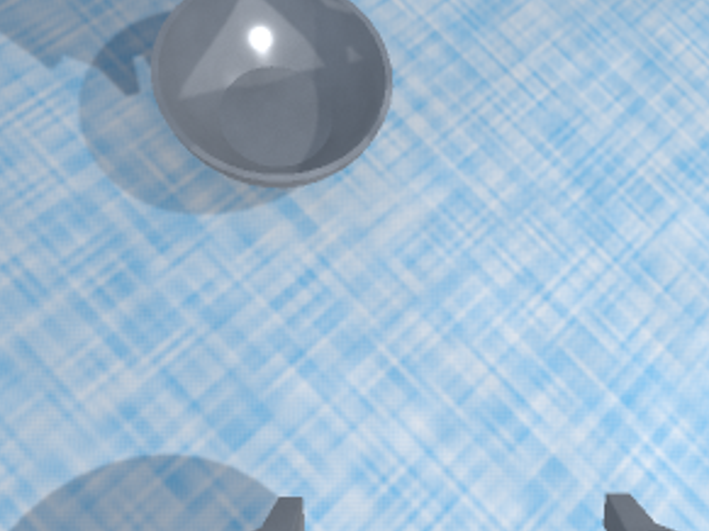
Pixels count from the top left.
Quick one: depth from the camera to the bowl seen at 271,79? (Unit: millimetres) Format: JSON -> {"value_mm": 330}
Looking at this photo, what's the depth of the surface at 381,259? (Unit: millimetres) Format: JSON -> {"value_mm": 311}
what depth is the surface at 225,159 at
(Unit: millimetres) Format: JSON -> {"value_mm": 305}
